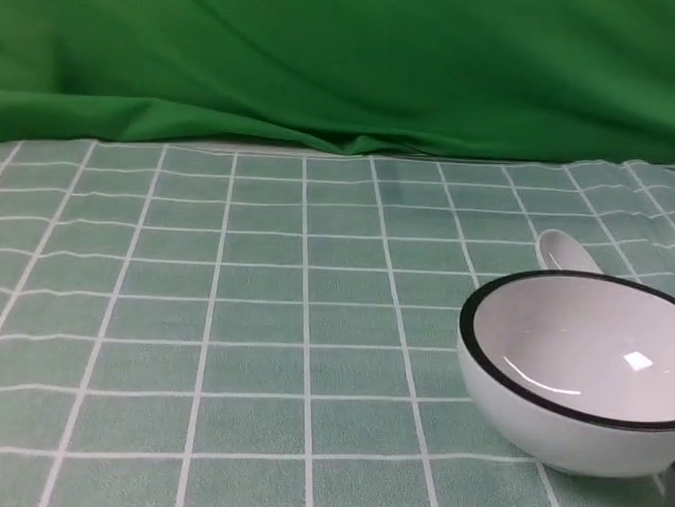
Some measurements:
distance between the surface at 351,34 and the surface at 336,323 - 25 cm.
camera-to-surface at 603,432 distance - 29 cm.
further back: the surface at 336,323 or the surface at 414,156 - The surface at 414,156.
